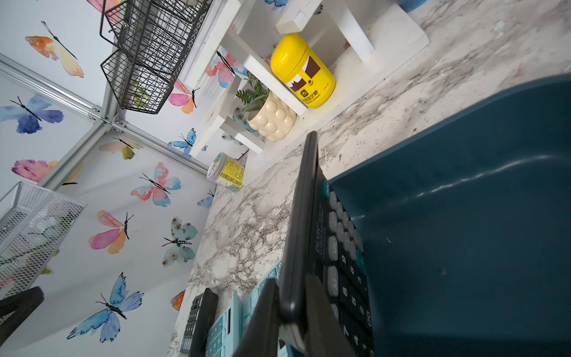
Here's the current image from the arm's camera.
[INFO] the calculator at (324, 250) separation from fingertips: 0.03m
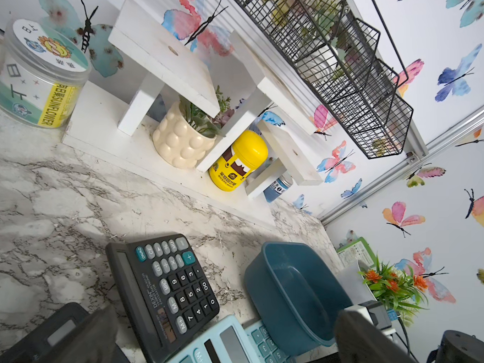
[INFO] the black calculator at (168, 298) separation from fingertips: 0.20m
